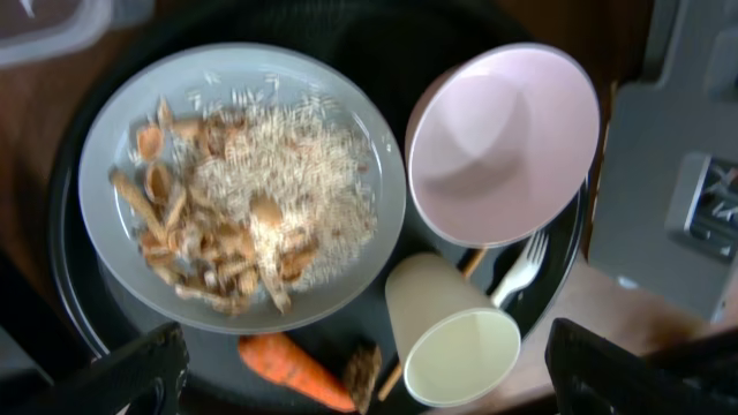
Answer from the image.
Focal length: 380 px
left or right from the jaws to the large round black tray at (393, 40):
Right
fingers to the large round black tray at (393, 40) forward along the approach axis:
173 millimeters
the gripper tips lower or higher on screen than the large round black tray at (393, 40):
Lower
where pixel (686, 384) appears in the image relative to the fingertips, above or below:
Below
